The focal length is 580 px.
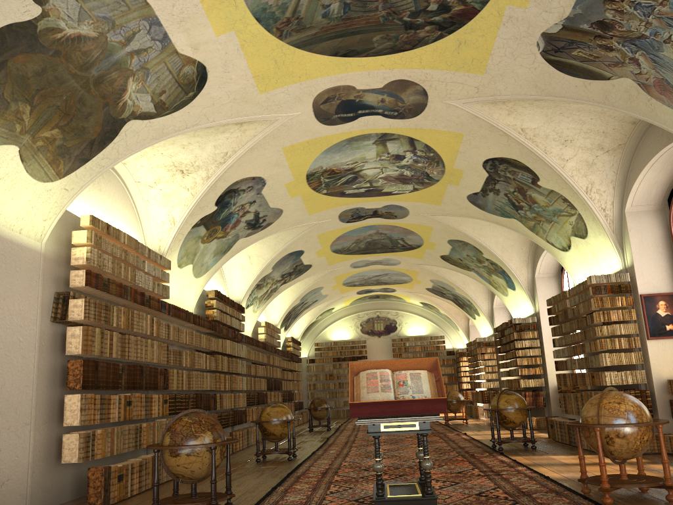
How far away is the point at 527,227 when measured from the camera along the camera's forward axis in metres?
16.9

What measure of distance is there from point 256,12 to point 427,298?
92.4 feet

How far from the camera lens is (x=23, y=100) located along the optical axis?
7822 millimetres

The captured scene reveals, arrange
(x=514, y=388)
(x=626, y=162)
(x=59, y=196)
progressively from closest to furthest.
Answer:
1. (x=59, y=196)
2. (x=626, y=162)
3. (x=514, y=388)

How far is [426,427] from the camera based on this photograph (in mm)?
7603

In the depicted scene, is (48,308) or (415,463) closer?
(48,308)

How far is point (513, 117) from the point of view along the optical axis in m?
12.3

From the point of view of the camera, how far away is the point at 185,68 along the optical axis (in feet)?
31.2

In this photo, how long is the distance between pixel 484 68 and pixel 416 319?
29069mm

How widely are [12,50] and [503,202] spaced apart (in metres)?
12.7

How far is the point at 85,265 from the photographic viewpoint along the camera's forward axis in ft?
32.6

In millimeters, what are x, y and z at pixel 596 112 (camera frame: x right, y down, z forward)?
(5221, -3039, 11705)

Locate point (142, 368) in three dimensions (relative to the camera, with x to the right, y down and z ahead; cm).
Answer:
(-392, 211, 1179)

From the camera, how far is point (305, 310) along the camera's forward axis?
1296 inches

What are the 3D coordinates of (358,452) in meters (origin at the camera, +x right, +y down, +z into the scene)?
(0.58, 4.91, 15.25)

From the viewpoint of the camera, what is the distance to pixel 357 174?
53.4ft

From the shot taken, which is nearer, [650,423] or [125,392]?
[650,423]

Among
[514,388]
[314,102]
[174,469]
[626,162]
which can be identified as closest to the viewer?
[174,469]

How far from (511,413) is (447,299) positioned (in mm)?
18816

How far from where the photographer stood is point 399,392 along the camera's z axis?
756 cm

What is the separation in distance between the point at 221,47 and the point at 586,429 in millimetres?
7900

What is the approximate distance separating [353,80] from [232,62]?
2565mm
